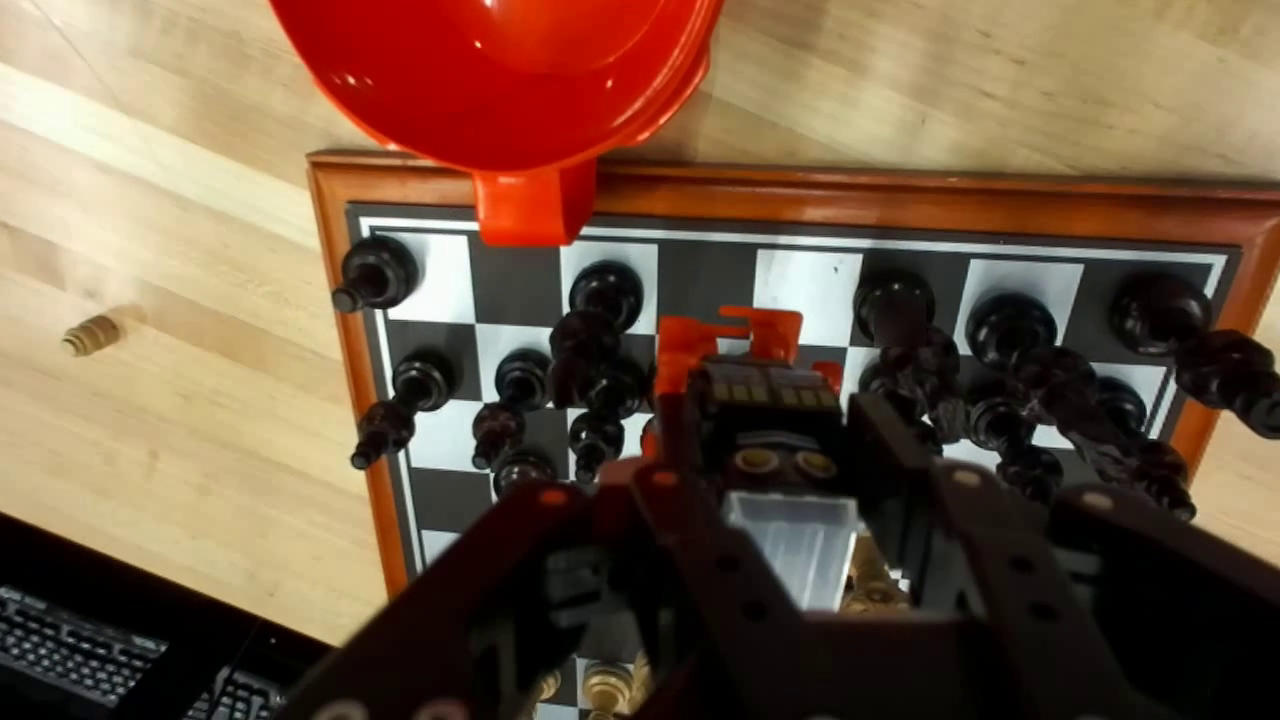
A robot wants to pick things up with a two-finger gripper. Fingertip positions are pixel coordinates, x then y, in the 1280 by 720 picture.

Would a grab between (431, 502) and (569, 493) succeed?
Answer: No

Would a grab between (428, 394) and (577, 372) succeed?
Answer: No

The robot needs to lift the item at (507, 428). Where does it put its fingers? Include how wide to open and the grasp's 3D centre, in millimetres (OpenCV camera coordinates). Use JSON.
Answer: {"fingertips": [[454, 394], [562, 430]], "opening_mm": 46, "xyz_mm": [-53, 21, 294]}

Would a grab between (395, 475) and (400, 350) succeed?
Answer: Yes

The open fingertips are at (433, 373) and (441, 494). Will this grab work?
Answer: No

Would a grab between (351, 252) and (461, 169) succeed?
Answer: No

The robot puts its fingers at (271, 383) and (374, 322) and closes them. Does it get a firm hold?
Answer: No

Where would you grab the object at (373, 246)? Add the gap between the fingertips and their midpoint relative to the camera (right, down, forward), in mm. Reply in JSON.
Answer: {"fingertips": [[328, 312], [422, 227]], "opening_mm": 63, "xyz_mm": [-112, -37, 306]}

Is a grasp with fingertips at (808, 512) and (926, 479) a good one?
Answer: No

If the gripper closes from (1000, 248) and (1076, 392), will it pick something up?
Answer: No

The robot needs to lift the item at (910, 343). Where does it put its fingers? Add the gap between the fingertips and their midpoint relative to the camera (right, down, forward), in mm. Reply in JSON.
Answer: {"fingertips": [[864, 390], [995, 342]], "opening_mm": 42, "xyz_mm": [91, 2, 233]}

